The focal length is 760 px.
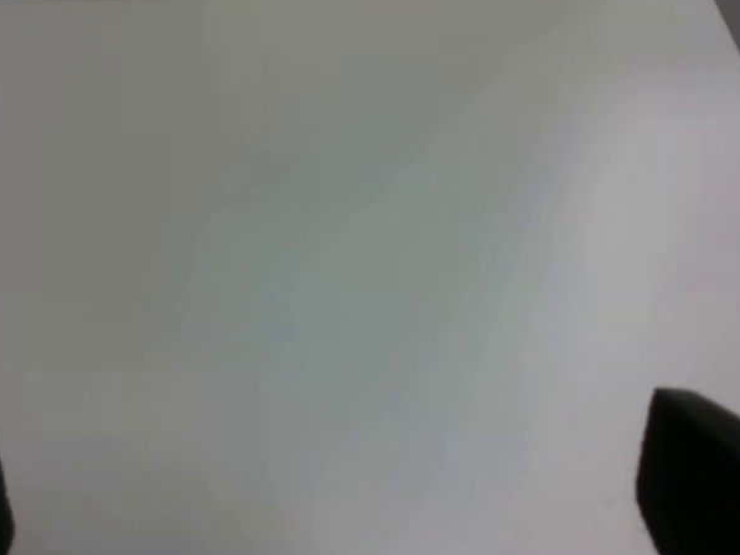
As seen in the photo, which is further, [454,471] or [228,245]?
[228,245]

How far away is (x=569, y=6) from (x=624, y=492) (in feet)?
1.173

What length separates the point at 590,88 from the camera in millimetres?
508

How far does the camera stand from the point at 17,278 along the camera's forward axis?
44.3cm

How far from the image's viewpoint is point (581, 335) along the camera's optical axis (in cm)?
40.3

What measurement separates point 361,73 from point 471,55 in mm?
78

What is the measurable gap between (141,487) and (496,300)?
0.677ft

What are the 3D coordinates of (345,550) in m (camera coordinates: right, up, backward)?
(-0.011, -0.124, -0.344)

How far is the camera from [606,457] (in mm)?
364

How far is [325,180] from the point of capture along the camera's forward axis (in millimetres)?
474

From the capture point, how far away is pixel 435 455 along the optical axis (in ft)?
1.209

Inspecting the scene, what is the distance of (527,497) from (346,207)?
0.200 m

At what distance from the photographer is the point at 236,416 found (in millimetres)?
385

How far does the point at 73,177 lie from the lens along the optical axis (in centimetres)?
48.6

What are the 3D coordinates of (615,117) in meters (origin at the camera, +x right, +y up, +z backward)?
(0.157, 0.103, -0.492)

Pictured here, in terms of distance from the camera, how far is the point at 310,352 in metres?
0.404

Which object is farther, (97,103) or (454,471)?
(97,103)

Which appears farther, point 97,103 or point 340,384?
point 97,103

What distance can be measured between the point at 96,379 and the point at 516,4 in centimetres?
39.0

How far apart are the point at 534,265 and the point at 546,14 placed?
0.222m

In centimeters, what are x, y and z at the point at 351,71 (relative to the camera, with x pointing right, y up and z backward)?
(-1.3, 14.3, -53.1)
